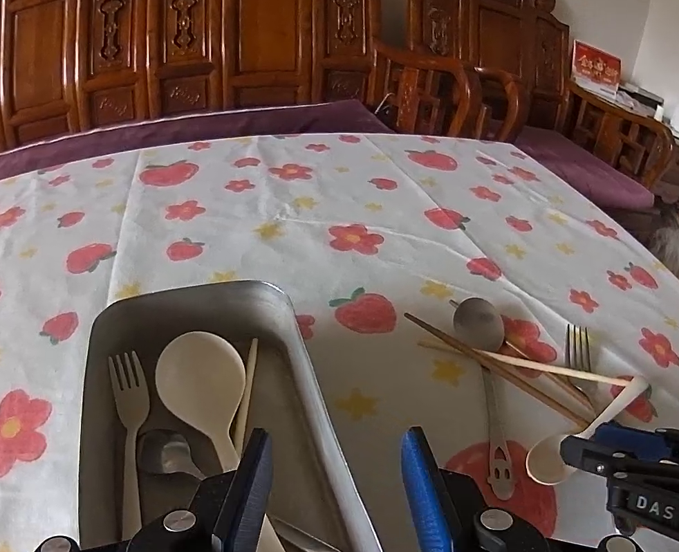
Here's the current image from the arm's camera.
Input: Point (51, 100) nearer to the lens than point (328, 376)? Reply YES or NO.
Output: NO.
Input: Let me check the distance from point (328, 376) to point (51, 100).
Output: The direct distance between point (328, 376) and point (51, 100) works out to 1264mm.
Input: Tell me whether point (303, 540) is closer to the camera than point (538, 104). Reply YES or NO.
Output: YES.
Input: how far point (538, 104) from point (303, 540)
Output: A string stretched from point (538, 104) to point (303, 540) would measure 1675mm.
